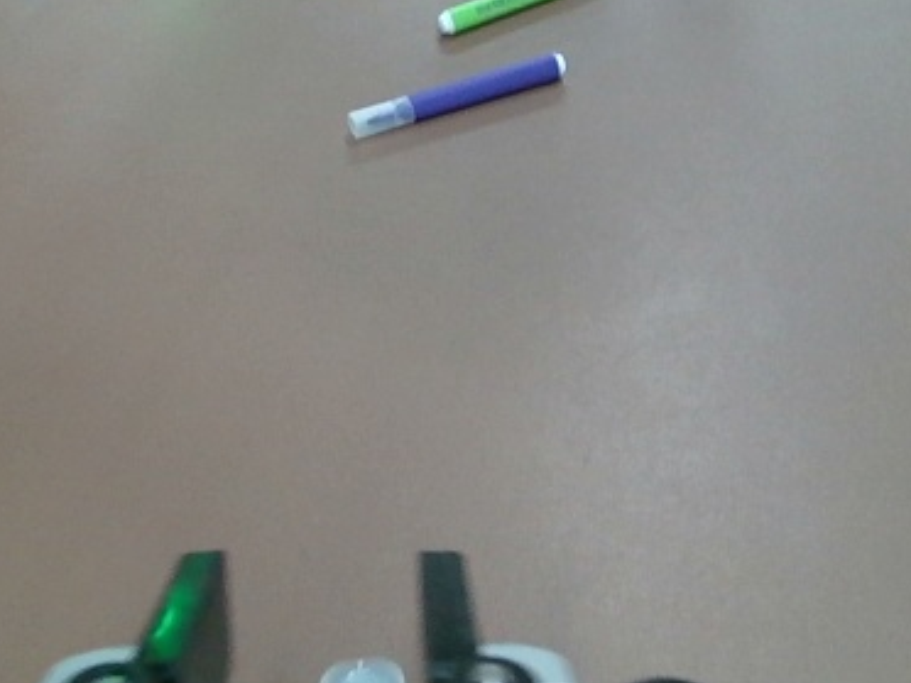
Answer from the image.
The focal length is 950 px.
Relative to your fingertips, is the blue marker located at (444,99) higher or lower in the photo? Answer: higher
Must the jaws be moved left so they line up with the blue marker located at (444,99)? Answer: no
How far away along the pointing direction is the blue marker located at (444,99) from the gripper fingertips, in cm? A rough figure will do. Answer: around 39 centimeters
